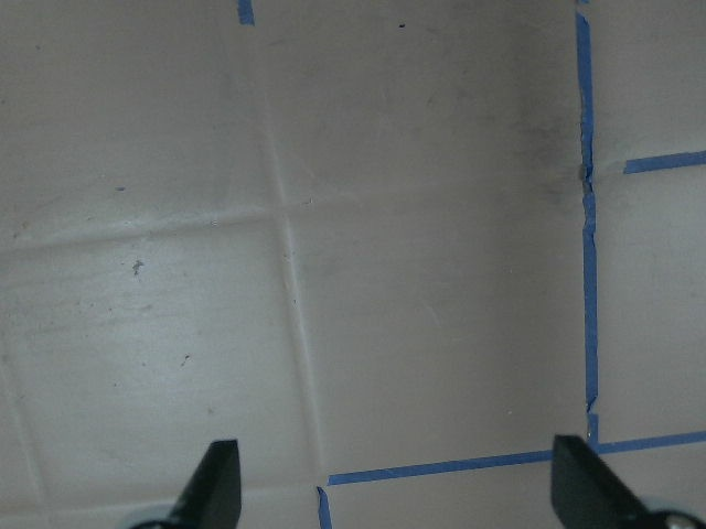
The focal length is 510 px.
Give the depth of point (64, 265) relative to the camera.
It's roughly 376 millimeters from the lens.

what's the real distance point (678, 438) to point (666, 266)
They're about 146 millimeters apart.

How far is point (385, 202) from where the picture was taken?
Roughly 368 millimeters.

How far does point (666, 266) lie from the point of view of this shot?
378 millimeters from the camera.

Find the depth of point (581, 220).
Maybe 371 millimeters.

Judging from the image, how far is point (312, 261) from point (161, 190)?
Close to 119 millimeters.

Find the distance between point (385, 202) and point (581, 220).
Best guess: 143 millimeters.

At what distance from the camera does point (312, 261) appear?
Somewhere near 377 millimeters.

